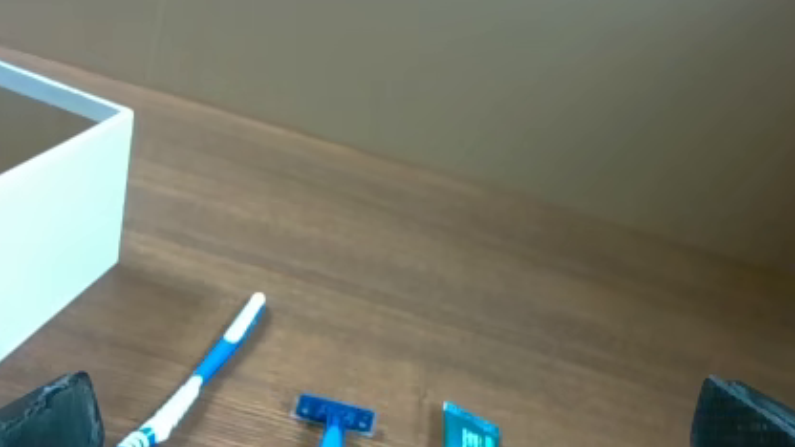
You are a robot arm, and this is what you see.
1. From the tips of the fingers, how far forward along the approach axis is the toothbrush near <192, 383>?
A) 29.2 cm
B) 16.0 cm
B) 16.0 cm
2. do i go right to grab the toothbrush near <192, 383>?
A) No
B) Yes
A) No
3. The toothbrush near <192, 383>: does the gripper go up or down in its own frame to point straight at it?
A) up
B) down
B) down
